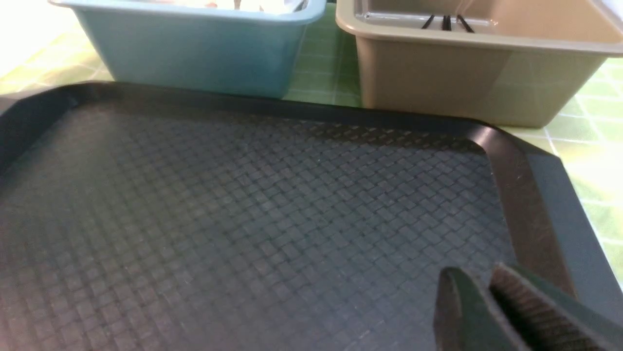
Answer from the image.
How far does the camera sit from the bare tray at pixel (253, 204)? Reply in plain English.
The bare tray at pixel (253, 204) lies at roughly 30.9 centimeters from the camera.
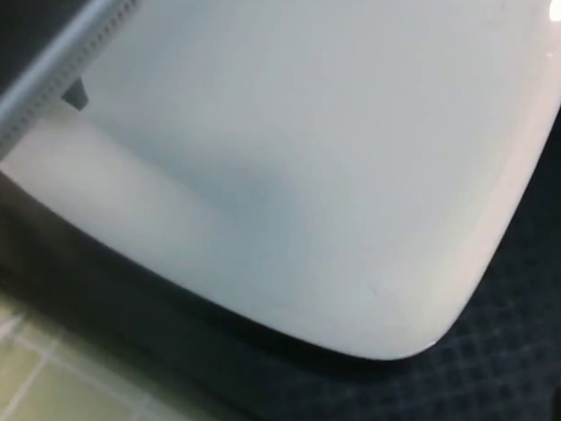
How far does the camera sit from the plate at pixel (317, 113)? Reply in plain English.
The plate at pixel (317, 113) lies at roughly 39.8 centimeters from the camera.
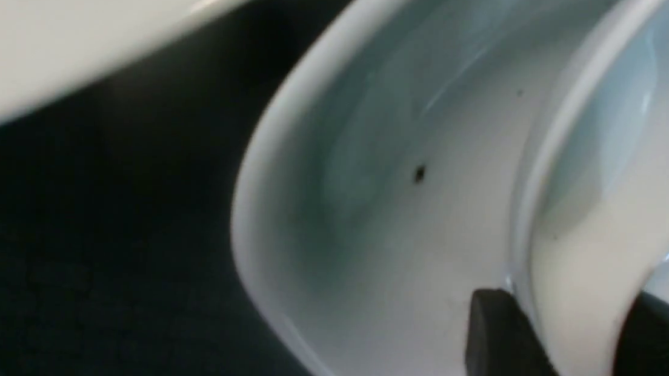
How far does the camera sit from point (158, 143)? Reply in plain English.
Point (158, 143) lies at roughly 11.0 centimeters from the camera.
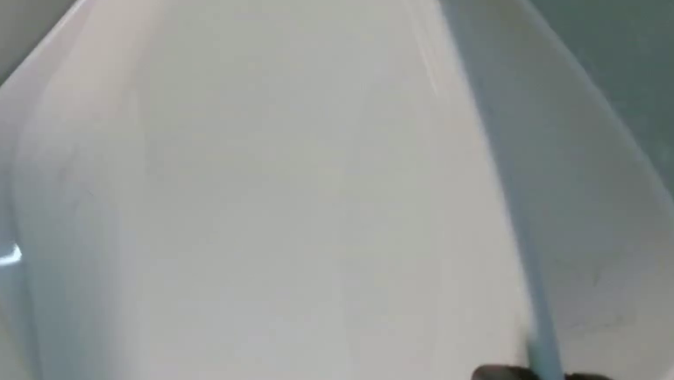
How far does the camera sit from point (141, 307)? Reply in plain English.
Point (141, 307) lies at roughly 29.9 centimeters from the camera.
